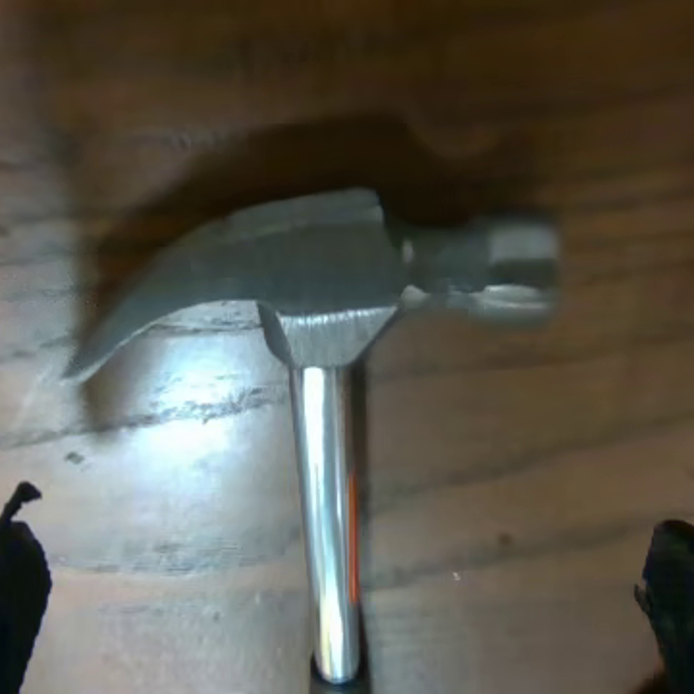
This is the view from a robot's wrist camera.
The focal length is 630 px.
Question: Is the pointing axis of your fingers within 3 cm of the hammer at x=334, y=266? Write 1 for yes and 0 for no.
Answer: 0

